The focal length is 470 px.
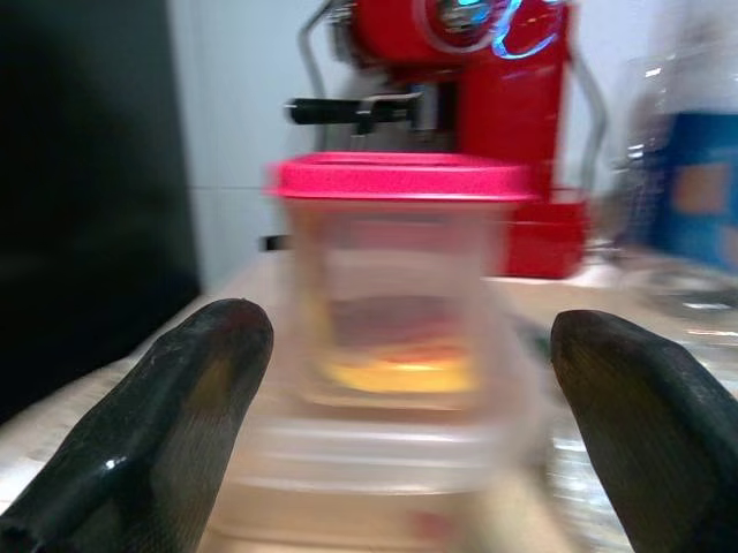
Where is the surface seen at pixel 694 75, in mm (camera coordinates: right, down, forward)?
(329, -212, 470)

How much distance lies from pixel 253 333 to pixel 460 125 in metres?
0.362

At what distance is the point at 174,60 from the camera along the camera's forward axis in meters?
0.550

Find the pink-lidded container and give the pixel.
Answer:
[398, 289]

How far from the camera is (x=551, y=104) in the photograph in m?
0.399

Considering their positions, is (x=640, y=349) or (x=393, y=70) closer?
(x=640, y=349)

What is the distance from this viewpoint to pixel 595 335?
0.085m

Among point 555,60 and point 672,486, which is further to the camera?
point 555,60

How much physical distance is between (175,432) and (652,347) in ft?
0.236

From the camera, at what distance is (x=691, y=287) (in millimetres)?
373

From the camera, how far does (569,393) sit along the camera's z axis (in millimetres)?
96

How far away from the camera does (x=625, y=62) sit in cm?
49.5

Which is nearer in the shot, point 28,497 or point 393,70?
point 28,497

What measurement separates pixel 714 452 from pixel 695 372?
1.3cm

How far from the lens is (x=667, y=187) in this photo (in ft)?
1.546

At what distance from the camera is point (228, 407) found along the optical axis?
8.0 centimetres

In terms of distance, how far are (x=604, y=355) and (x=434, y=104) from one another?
41.6cm

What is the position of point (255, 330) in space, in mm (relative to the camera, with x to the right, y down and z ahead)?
(-23, 10, 92)
